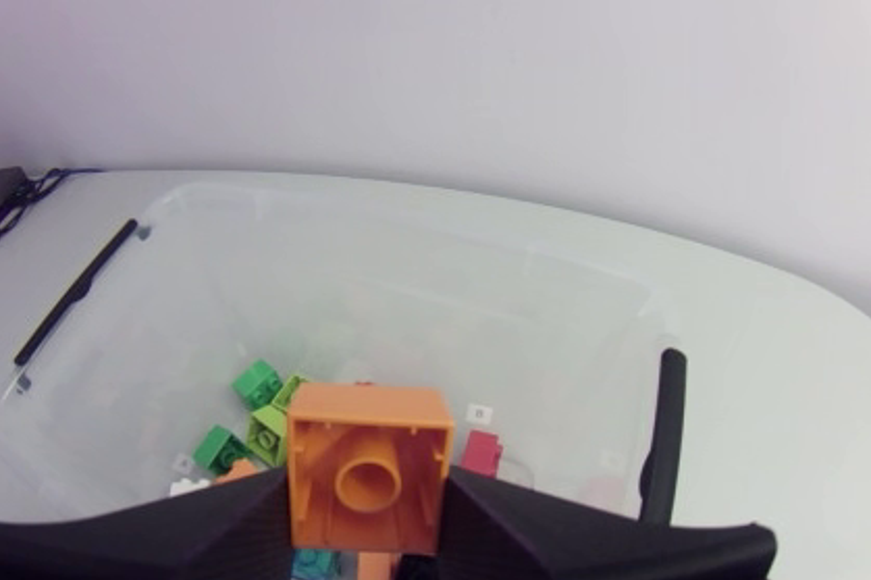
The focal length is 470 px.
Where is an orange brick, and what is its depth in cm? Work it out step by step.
Pixel: (371, 429)
Opposite edges: (287, 464), (445, 472)
Apparent size = sqrt((445 - 287)^2 + (472 - 464)^2) = 158 px
Physical size: about 3.2 cm
Depth = focal length * physical size / apparent size = 470 * 3.2 / 158 = 9.5 cm
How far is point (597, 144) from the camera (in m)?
0.407
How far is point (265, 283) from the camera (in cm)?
28.2
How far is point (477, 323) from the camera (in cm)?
24.3
